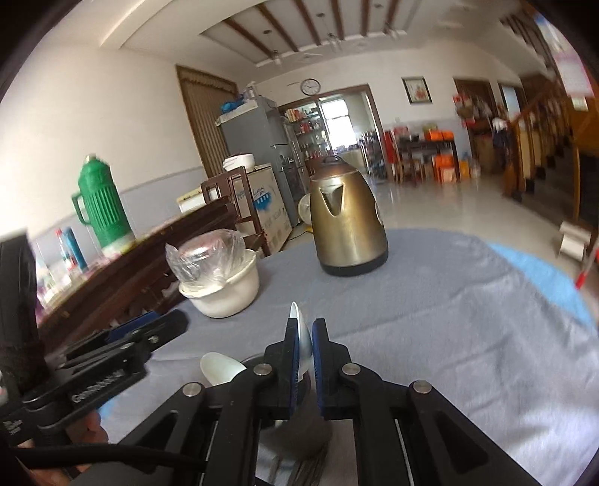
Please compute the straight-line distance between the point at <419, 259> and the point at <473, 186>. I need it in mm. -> about 3481 millimeters
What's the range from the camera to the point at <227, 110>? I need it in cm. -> about 232.2 centimeters
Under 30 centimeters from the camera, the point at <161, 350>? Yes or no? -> no
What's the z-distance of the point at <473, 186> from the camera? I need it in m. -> about 2.678 meters
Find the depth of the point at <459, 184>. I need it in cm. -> about 291.2 centimeters
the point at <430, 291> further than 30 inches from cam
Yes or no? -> no
